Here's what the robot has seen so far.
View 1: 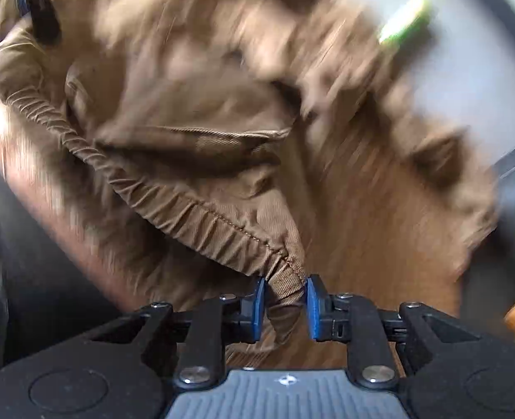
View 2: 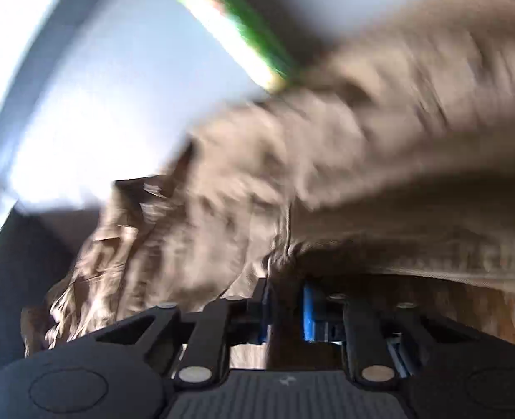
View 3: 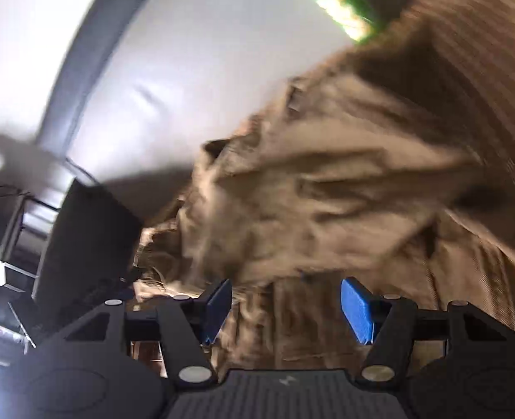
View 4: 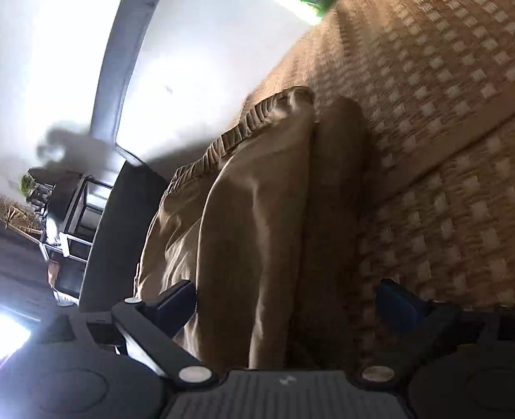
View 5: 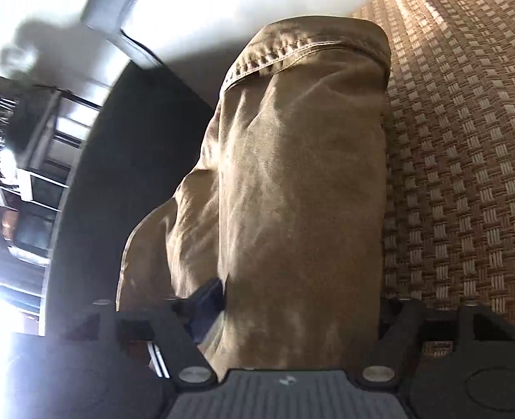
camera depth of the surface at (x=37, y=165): 79.5 centimetres
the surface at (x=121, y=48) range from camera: 62.8 centimetres
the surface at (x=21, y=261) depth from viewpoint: 126.0 centimetres
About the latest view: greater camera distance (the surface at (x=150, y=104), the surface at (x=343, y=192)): the surface at (x=150, y=104)
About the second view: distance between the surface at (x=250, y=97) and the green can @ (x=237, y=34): 12.7 centimetres
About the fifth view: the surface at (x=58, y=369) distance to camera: 5.0 centimetres
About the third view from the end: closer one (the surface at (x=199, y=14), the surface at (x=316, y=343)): the surface at (x=316, y=343)
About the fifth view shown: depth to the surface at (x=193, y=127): 67.2 centimetres
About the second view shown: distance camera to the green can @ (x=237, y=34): 36.9 centimetres
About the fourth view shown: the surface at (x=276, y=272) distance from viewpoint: 12.4 centimetres
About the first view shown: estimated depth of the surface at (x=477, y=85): 56.0 centimetres
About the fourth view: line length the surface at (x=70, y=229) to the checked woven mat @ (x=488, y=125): 147.6 centimetres
